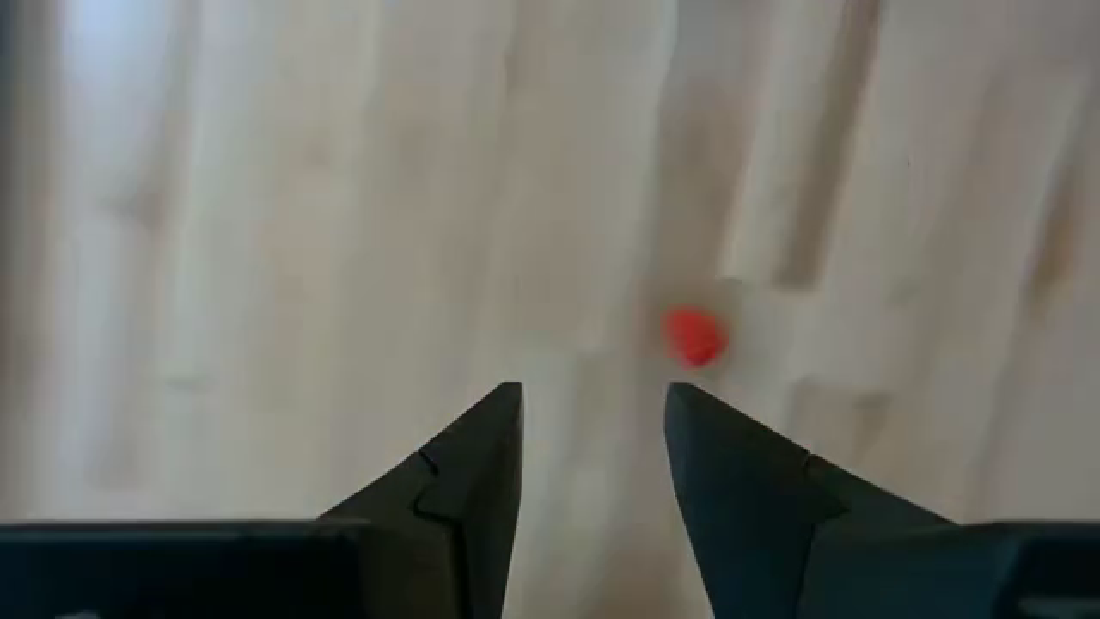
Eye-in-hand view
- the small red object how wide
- Probably around 2.5 cm.
